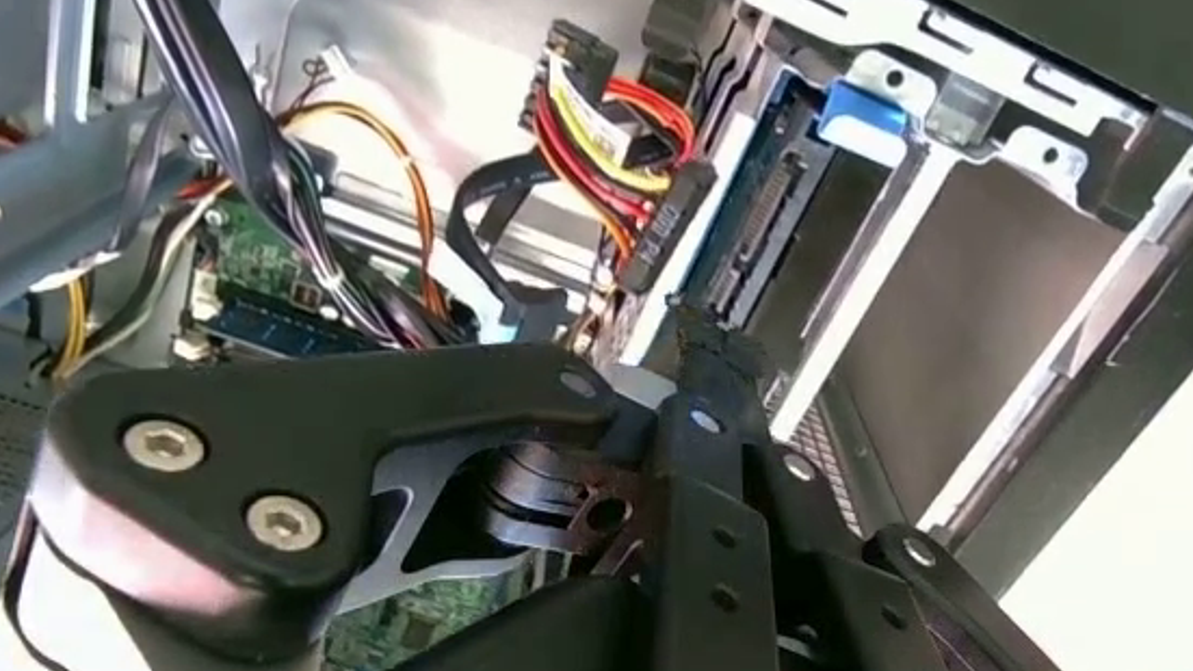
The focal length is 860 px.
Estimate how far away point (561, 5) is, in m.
0.297
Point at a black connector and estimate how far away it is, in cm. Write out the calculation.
Pixel: (659, 241)
Edges: (630, 290), (705, 161)
Apparent span = sqrt((705 - 630)**2 + (290 - 161)**2) = 149 px
Real span ~ 2.5 cm
Distance = focal length * real span / apparent span = 860 * 2.5 / 149 = 14.4 cm
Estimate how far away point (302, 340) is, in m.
0.325
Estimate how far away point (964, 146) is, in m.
0.173
